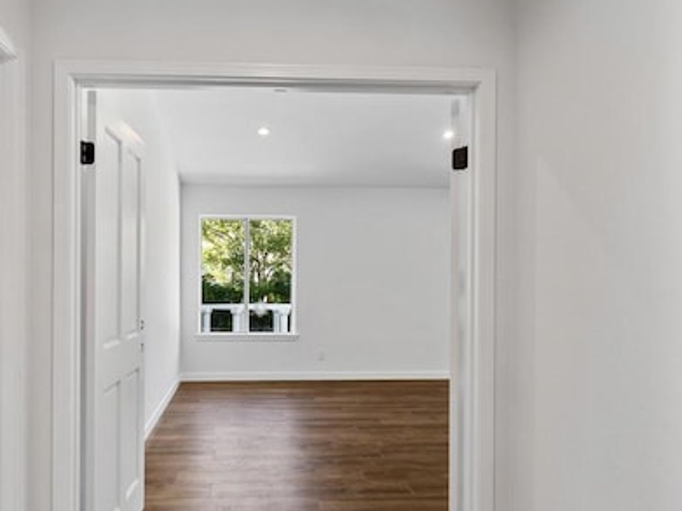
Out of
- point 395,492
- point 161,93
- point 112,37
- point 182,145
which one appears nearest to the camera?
point 112,37

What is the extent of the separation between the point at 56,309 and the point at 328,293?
5.54 meters

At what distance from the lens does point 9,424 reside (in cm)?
172

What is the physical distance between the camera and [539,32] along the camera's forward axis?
213cm

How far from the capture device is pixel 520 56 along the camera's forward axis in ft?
7.42

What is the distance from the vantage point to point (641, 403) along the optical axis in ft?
4.98

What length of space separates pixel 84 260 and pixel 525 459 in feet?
6.10

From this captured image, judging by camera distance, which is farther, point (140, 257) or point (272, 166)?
point (272, 166)

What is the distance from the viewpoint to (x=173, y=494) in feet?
10.1

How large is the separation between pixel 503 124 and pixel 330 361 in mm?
5447

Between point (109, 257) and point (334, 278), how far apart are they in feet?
16.9

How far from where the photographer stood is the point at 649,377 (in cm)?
149

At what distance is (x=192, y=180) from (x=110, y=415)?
4960mm

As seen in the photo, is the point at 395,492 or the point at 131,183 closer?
the point at 131,183

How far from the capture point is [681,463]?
137cm

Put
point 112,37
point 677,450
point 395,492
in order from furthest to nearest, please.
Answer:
point 395,492 > point 112,37 > point 677,450

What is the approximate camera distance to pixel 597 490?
1668mm

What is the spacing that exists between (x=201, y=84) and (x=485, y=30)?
1.12 m

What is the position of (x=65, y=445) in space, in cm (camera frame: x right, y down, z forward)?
(-101, 70, 186)

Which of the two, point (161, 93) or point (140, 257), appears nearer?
point (140, 257)

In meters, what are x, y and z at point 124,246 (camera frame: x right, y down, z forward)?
(-1.06, -0.04, 2.57)

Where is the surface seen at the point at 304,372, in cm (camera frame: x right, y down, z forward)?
(-51, 157, 721)

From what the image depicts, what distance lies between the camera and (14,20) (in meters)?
1.84
